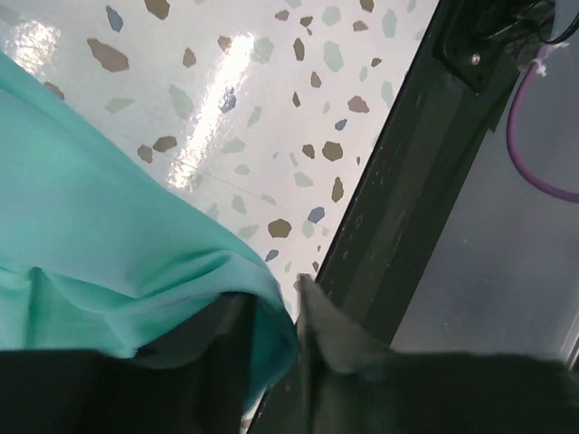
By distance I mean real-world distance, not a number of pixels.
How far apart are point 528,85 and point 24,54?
0.417m

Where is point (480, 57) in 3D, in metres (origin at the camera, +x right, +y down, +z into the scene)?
(0.163, -0.143, 0.307)

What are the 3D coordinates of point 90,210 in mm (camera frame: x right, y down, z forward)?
(-97, -5, 166)

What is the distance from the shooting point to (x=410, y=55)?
11.11 inches

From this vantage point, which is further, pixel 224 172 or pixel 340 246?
pixel 340 246

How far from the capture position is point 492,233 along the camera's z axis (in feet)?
1.268

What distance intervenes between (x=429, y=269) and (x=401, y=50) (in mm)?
202

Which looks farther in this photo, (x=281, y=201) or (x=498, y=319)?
(x=498, y=319)

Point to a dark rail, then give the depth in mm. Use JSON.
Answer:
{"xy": [407, 208], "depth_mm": 312}

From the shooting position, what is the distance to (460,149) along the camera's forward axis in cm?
32.9

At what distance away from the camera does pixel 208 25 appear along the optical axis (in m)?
0.204

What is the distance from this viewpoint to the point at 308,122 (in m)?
0.251

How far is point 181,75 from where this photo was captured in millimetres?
203

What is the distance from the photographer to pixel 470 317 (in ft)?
1.325

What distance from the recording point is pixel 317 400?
0.165 feet

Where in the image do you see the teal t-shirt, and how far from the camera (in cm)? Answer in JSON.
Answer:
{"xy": [109, 244], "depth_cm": 16.3}

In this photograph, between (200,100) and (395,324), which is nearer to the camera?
(200,100)

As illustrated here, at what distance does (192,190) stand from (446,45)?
235 millimetres

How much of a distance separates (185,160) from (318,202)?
105 mm
